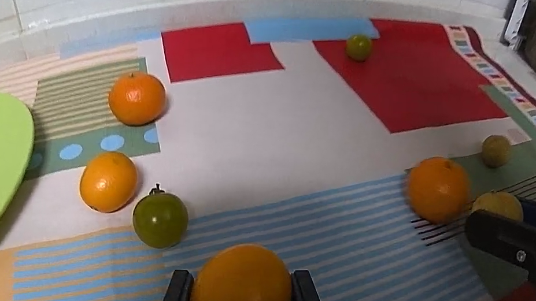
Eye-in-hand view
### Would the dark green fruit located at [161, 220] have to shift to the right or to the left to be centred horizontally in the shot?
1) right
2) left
1)

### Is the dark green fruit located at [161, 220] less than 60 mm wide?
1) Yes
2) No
1)

